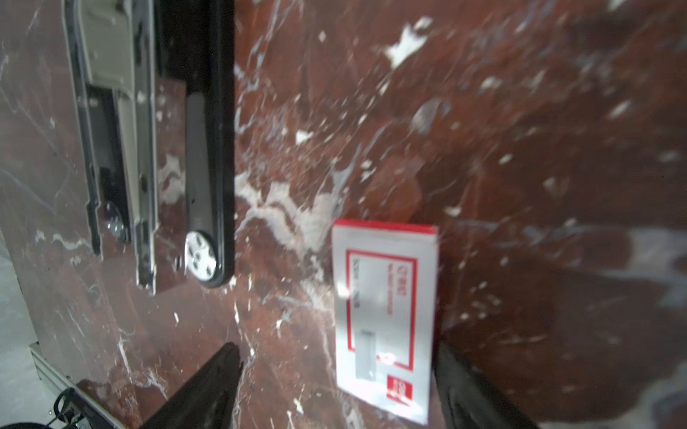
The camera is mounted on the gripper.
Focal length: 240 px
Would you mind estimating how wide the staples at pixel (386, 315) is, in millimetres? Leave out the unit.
39
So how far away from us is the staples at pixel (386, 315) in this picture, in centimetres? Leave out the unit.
9
